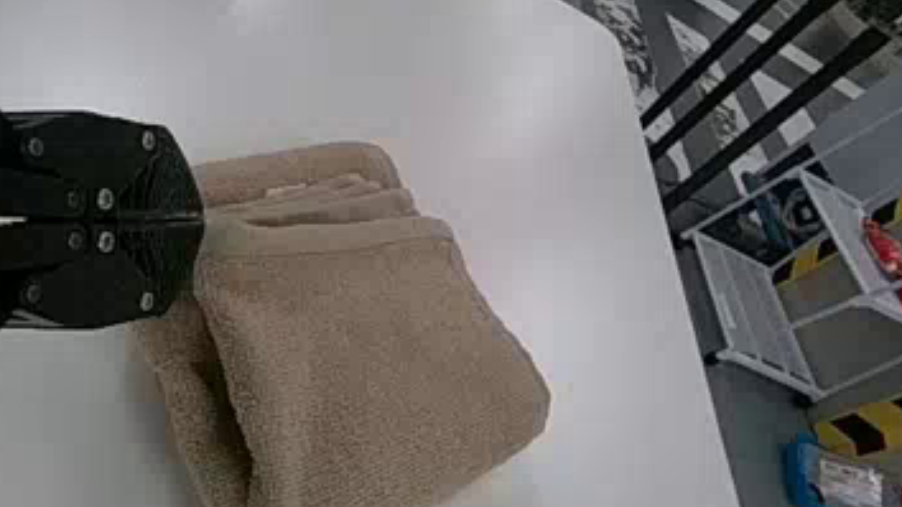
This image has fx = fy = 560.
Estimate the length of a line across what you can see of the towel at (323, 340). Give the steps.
True size ~ 17.9 cm
Opposite edges: (173, 427), (463, 261)
Size in pixels = sqrt((463 - 173)**2 + (427 - 261)**2) = 334 px
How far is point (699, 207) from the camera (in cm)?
242.6
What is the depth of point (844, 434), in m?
1.770
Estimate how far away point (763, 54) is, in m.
2.090
